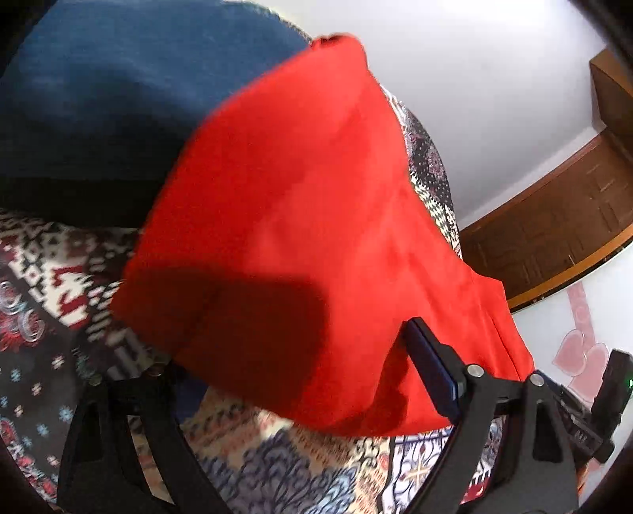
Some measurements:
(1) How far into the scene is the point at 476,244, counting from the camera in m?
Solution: 1.776
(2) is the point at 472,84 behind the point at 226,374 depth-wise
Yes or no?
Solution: Yes
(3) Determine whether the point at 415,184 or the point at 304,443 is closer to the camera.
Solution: point at 304,443
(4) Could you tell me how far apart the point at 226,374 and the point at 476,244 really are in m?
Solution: 2.210
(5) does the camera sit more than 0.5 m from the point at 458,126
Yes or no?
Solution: Yes
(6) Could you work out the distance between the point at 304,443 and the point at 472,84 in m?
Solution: 1.578
